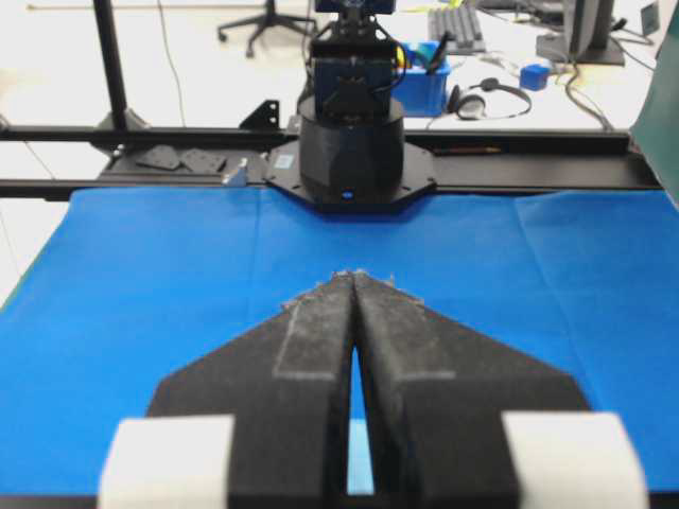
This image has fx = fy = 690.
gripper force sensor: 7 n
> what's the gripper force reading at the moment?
it's 7 n
> how far away is the surface at column 404, row 176 from the camera in this shot
In m, please.
~0.766m.
> Can you tell how far the surface at column 581, row 294 is from the camera, in m?
~0.614m.
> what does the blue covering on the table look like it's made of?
it looks like it's made of thin fabric.
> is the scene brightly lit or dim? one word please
bright
> Checking: how far is the blue cloth at column 160, row 276 from my camera right now, in m?
~0.643m.
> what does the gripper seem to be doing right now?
it seems to be reaching for or holding a small light blue object on the table.
